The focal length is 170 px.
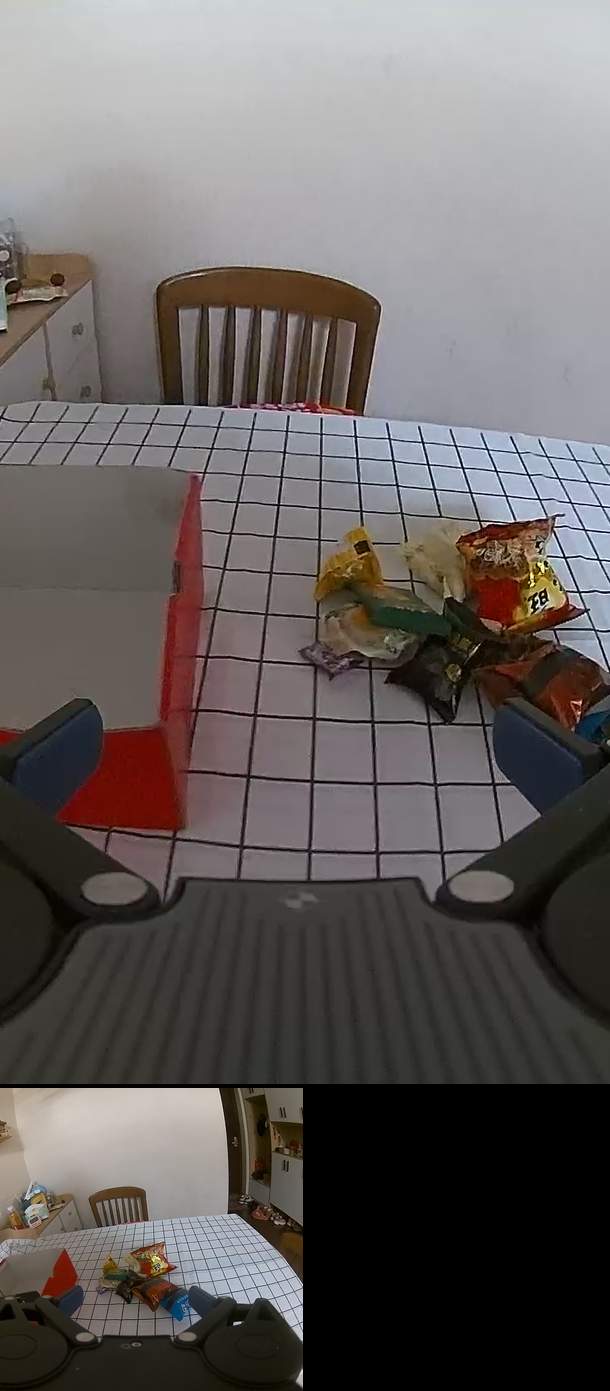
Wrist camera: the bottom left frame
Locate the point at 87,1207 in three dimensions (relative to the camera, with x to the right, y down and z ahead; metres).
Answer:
(-0.521, -0.263, 1.333)

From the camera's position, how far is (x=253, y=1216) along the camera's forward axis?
7.291 feet

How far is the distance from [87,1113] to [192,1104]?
30.09 inches

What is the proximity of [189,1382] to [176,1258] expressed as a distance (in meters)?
0.492

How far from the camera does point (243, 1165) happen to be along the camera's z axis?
2550 millimetres

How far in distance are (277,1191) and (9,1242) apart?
2.917 metres

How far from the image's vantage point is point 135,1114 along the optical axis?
3.246 feet

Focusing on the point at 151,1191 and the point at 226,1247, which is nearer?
the point at 226,1247

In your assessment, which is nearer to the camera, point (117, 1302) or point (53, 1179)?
point (117, 1302)

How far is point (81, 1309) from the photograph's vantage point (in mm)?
387

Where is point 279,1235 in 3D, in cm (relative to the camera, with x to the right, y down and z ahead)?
(169.1, -7.4, 181.6)

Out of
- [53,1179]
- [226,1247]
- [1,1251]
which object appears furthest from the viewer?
[53,1179]

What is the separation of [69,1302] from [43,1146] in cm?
144.1

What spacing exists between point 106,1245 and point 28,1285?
12.92 inches

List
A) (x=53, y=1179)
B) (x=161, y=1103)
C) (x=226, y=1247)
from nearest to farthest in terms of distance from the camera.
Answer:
(x=226, y=1247)
(x=161, y=1103)
(x=53, y=1179)

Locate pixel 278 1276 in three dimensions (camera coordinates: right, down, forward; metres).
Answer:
(0.366, 0.098, 0.390)

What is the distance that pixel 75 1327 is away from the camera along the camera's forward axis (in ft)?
0.187

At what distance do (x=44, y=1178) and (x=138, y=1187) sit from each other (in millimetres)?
789

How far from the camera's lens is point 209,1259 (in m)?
0.498

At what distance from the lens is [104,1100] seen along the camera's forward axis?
2.984ft

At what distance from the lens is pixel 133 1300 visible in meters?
0.401

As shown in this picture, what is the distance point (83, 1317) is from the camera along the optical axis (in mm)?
365

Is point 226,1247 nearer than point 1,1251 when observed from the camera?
Yes
